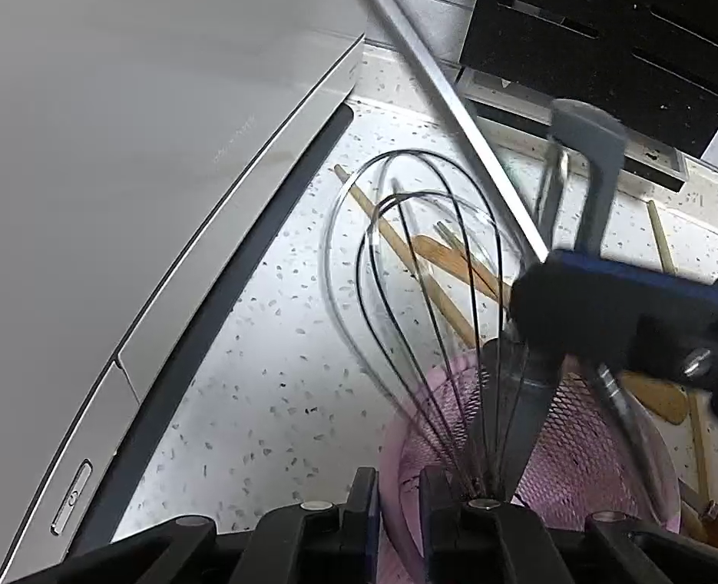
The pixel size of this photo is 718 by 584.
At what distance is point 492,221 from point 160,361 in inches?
8.37

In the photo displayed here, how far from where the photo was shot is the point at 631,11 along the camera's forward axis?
25.6 centimetres

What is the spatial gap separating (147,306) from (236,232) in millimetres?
78

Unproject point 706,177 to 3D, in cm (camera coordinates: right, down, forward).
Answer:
(24.5, -8.8, 35.0)

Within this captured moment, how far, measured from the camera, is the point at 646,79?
28.1 centimetres

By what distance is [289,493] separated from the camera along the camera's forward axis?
0.743 feet

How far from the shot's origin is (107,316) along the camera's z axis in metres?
0.172

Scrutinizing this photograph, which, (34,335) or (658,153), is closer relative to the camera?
(34,335)

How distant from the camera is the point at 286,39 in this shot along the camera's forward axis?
0.237 metres

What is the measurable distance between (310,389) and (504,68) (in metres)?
0.213

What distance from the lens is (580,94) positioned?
1.001 ft

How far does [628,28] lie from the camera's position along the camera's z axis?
0.264m

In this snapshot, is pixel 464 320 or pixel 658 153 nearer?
pixel 464 320

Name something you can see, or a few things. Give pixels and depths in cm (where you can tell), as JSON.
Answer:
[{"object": "wire whisk", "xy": [427, 293]}, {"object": "grey appliance", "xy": [43, 154], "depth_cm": 11.6}, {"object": "grey-handled utensil", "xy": [596, 170]}, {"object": "pink mesh holder", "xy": [557, 446]}]

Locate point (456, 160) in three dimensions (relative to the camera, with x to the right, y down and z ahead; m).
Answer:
(0.064, -0.089, 0.374)

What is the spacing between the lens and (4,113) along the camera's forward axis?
9.8 centimetres

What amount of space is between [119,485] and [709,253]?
1.303ft

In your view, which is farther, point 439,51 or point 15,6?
point 439,51
